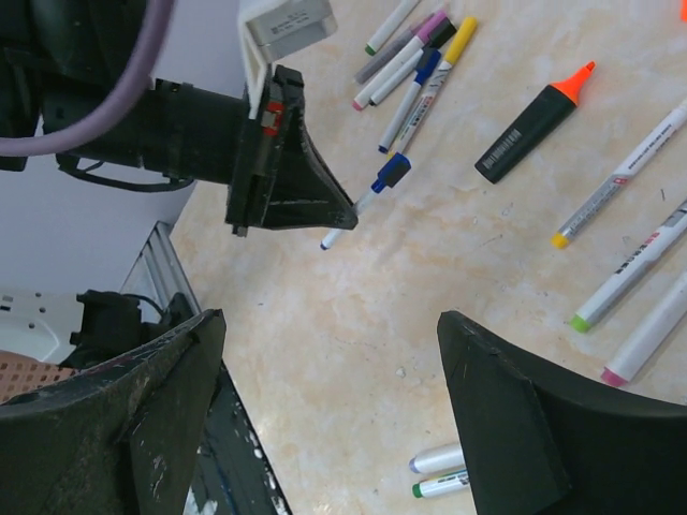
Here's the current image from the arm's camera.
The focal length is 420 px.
<question>please estimate depth for point x=349, y=149</question>
<answer>44.6 centimetres from the camera.</answer>
<question>please estimate depth for point x=392, y=42</question>
<answer>43.0 centimetres from the camera.</answer>
<question>please estimate depth for point x=165, y=395</question>
<answer>9.7 centimetres from the camera.</answer>
